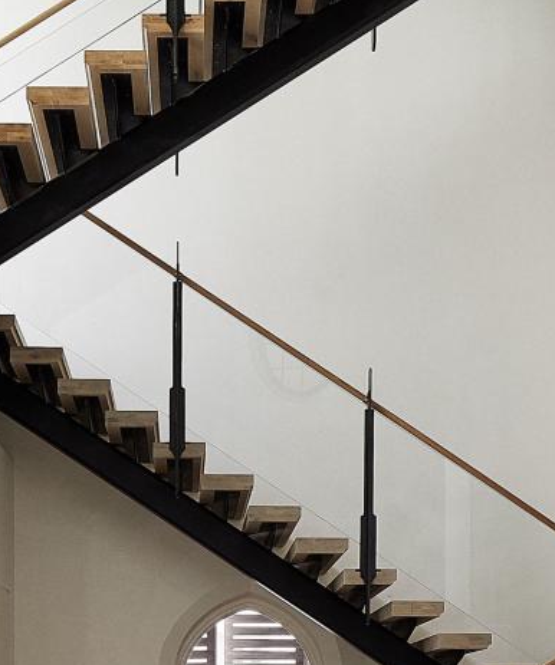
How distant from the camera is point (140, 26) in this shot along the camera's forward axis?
24.7 feet

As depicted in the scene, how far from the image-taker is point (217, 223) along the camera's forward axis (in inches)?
397

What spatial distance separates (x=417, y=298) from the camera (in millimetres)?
10096

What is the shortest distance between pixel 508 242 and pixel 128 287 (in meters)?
2.48

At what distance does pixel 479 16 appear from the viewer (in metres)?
10.3

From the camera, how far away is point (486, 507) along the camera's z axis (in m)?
8.86

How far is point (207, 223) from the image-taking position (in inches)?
397

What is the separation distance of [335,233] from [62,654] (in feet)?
9.93

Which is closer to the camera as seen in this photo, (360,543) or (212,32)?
(212,32)

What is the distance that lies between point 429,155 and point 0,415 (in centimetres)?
306

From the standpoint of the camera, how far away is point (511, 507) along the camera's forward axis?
891cm

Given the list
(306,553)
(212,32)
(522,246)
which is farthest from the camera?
(522,246)

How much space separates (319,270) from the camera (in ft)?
33.1

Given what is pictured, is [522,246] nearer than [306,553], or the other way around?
[306,553]

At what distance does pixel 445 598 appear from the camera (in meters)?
8.78

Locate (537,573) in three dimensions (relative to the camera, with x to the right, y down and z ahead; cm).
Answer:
(138, 129, 876)

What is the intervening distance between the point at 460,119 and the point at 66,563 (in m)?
3.62

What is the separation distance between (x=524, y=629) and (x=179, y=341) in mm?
2376

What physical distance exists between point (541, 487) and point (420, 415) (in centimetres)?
85

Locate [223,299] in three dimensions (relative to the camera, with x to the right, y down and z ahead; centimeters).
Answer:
(-33, -20, 997)

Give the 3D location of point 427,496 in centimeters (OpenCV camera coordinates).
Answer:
(80, 87, 876)

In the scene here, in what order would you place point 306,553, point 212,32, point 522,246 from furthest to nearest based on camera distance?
point 522,246 > point 306,553 > point 212,32

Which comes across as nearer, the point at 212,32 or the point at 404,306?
the point at 212,32
